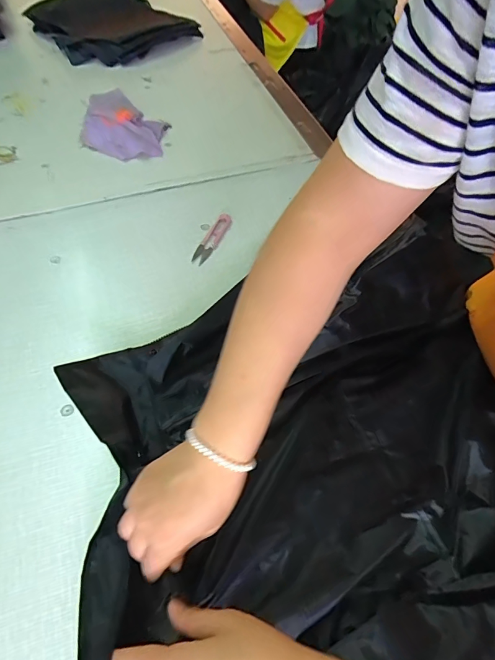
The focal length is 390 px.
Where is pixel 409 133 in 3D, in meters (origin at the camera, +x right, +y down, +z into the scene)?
(0.098, -0.119, 0.236)

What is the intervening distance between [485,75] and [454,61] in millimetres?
18

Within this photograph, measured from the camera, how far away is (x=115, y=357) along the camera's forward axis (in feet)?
1.473

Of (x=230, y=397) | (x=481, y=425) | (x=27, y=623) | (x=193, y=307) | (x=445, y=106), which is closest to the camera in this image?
(x=445, y=106)

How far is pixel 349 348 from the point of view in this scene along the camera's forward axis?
1.413 feet

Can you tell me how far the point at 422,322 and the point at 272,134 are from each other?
602mm

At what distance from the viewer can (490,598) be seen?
11.90 inches

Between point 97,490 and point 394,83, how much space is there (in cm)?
42.1

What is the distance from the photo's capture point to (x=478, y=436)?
41.0 cm

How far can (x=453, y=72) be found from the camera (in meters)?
0.210

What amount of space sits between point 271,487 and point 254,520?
34 millimetres

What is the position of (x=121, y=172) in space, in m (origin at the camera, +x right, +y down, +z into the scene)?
(-0.228, -0.286, 0.705)

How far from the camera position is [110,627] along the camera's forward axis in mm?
288

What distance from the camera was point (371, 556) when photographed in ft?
1.127

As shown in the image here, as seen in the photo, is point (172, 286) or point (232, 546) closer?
point (232, 546)

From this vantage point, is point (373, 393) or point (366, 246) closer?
point (366, 246)

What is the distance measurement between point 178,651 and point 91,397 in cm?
23.2

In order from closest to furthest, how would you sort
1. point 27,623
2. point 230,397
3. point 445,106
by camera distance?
point 445,106, point 230,397, point 27,623

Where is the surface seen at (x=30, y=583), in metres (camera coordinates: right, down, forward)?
(-0.194, 0.226, 0.347)

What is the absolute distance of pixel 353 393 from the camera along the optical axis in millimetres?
440

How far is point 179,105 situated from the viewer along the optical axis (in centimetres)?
84.6

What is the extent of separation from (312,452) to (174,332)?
0.717 feet
